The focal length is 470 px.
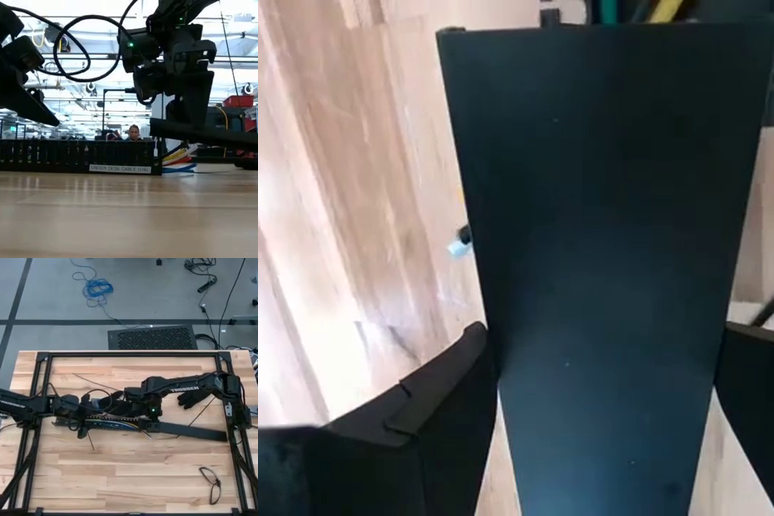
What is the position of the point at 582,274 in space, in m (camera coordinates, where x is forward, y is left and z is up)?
(0.087, -0.013, -0.003)

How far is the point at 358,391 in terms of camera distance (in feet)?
0.854

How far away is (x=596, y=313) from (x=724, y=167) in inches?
1.42

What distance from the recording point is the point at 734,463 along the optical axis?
173 millimetres

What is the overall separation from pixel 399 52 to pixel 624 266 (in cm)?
12.4

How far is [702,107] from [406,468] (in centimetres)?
6.6

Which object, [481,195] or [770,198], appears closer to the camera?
[481,195]

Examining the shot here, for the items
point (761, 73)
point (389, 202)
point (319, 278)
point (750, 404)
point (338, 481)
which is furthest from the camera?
point (319, 278)

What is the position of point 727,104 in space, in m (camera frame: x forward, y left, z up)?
(0.069, -0.033, 0.024)

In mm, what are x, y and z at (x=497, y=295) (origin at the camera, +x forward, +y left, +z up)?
(93, 3, -8)

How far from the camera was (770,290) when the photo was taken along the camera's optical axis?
14.0 centimetres

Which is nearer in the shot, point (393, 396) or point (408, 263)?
point (393, 396)

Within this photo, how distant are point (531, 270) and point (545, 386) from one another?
1.17 inches

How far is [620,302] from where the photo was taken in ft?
0.292

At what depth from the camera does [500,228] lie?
0.282ft

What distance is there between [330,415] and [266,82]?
0.186 m

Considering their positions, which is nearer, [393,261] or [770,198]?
[770,198]

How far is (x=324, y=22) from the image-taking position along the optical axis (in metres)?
0.175

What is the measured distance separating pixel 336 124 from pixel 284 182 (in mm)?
46

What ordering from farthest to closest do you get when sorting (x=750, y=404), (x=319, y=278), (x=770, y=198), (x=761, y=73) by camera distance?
(x=319, y=278)
(x=770, y=198)
(x=750, y=404)
(x=761, y=73)

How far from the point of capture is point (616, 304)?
89mm

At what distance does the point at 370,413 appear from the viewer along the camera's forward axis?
2.62 inches

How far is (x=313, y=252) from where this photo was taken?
9.00 inches
